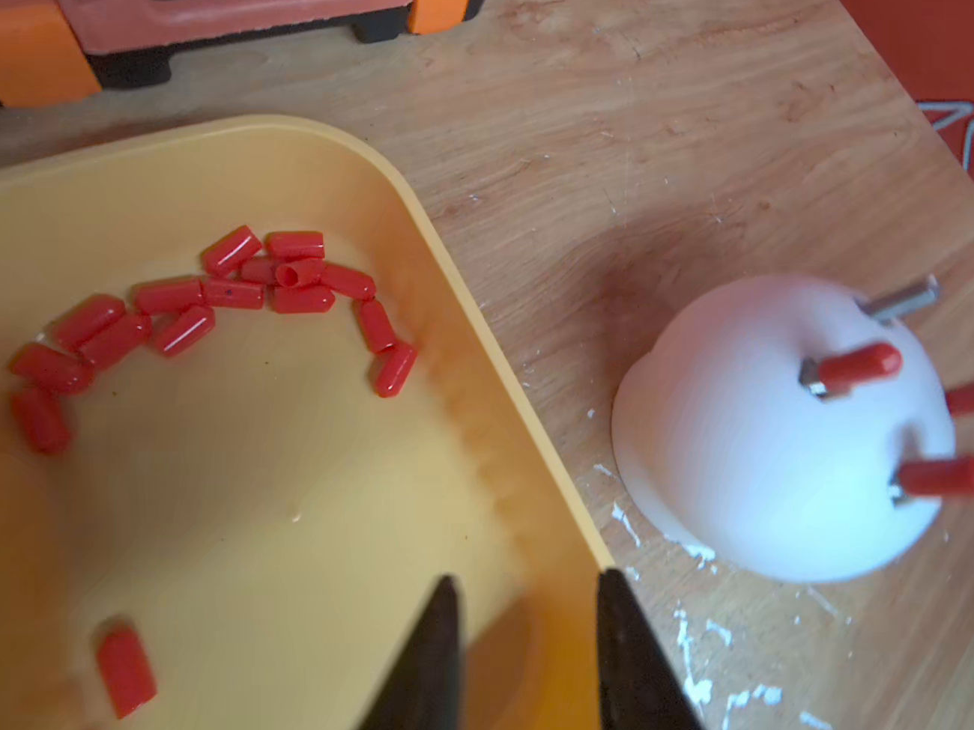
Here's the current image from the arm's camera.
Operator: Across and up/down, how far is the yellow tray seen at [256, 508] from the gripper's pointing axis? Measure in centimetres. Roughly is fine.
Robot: left: 10cm, down: 6cm
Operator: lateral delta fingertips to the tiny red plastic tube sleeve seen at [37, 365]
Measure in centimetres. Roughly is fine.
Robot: left: 18cm
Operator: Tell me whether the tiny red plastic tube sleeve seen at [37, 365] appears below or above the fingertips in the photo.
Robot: above
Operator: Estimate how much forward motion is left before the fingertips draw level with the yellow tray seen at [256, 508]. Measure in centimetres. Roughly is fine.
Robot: approximately 8cm
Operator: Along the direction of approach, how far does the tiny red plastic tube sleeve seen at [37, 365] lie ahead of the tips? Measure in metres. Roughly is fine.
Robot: approximately 0.09m
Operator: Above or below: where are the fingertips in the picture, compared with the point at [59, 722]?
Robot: above
